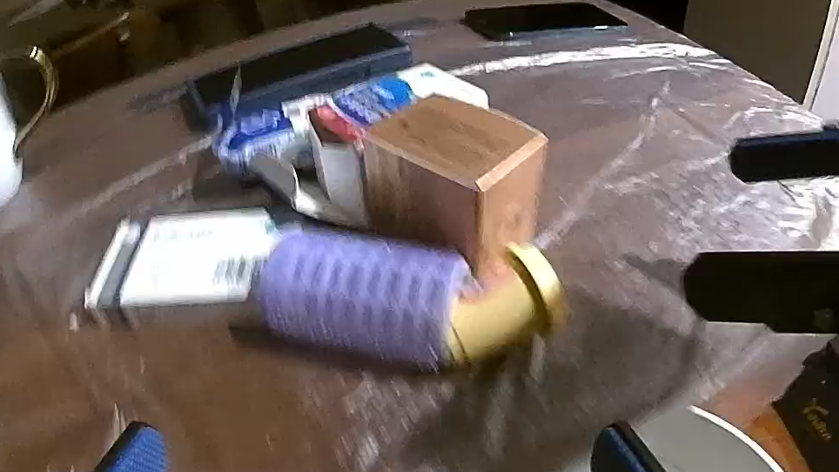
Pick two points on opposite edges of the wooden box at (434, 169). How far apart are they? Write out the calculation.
Physical size ≈ 7.4 cm
Edges: (364, 134), (536, 220)
Size in pixels = √((536 − 364)² + (220 − 134)²) = 192 px
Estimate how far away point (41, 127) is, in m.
0.371
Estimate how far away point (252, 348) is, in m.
0.198
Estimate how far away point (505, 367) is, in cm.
18.4
